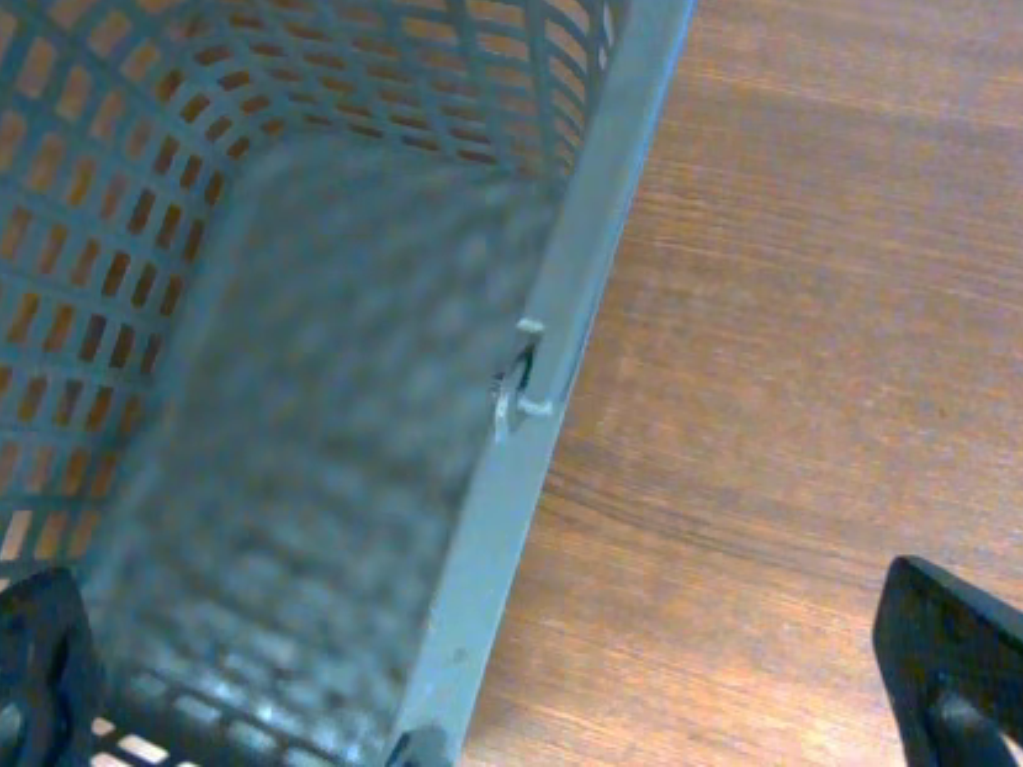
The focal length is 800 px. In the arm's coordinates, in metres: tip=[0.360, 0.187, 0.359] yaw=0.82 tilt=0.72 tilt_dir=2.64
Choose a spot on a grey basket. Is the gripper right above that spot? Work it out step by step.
Grey basket: at (136, 124)
Going straight down, the gripper lands at: (623, 536)
Error right in the picture ≈ -0.240 m
Error up in the picture ≈ 0.209 m
Picture right, in the arm's axes = (cos(yaw), sin(yaw)) = (cos(0.82), sin(0.82)) = (0.682, 0.731)
Picture up, in the arm's axes = (-sin(yaw), cos(yaw)) = (-0.731, 0.682)
Move = error right * picture right + error up * picture up = -0.240 * (0.682, 0.731) + 0.209 * (-0.731, 0.682) = (-0.316, -0.033) m
New position = tip + move = (0.360, 0.187) + (-0.316, -0.033) = (0.044, 0.154) m
Distance to move = sqrt((-0.316)^2 + (-0.033)^2) = 0.318 m
Lined up (within 0.02 m)? 0.318 >= 0.02, so no
